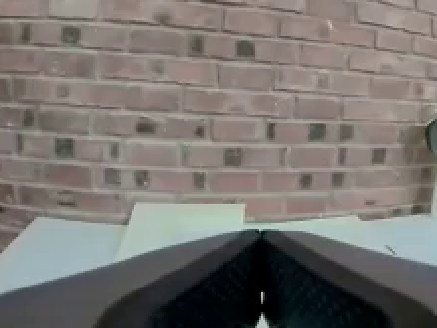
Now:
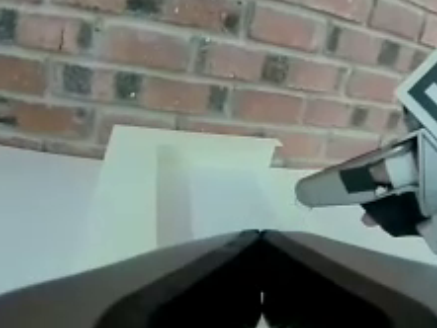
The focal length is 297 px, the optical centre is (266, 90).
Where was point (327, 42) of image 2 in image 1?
[266, 134]
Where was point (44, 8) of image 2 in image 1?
[89, 137]
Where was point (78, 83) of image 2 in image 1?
[113, 179]
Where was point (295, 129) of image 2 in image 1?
[257, 195]
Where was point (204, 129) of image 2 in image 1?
[194, 200]
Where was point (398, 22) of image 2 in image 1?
[319, 109]
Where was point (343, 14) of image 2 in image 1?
[273, 114]
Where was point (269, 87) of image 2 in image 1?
[233, 169]
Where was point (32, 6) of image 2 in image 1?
[82, 136]
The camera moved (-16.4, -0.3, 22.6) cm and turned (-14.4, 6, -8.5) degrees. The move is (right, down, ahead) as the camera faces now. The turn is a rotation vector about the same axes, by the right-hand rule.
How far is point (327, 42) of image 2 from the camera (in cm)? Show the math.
Same point in image 1: (266, 134)
Lens distortion: small
Corrected for the turn = (266, 134) rotated by (14.4, -6, 8.5) degrees = (234, 56)
Parallax in x = 234 − 327 = -93 px
Pixels from centre = 234 − 266 = -32 px
Depth = (focal length × move right − pixels from centre × move ahead) ÷ parallax = (297 × (-16.4) − (-32) × 22.6) ÷ (-93) = (-4870.8 − (-723.2)) ÷ (-93) = -4147.6 ÷ (-93) = 44.6 cm
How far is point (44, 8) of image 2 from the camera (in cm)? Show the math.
Same point in image 1: (89, 137)
Lens distortion: too large to triangulate
Depth by eye ≈ 30.5 cm
